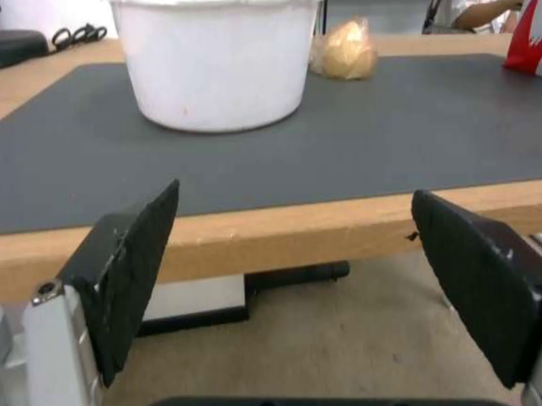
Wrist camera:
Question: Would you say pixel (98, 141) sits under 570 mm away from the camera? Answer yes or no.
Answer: Yes.

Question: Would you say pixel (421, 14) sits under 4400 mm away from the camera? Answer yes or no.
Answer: Yes.

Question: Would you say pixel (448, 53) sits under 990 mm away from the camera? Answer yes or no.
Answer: Yes.

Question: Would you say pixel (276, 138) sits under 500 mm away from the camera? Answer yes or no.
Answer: Yes.

